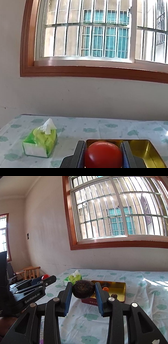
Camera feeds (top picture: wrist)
Operator: Checking: how far is the round red fruit at (103, 163) from my camera right now? Use millimeters.
Robot: roughly 89 millimeters
Operator: Checking: how far is the point at (161, 118) from my camera right now? Use millimeters.
Robot: roughly 826 millimeters
Operator: Checking: how far is the green tissue box at (40, 143) from my camera right now? Use millimeters.
Robot: roughly 426 millimeters
Operator: Checking: how far is the point at (26, 103) from my camera right now? Use millimeters.
Robot: roughly 986 millimeters
Operator: Checking: how far is the point at (129, 32) from my camera right now? Use millimeters.
Robot: roughly 907 millimeters
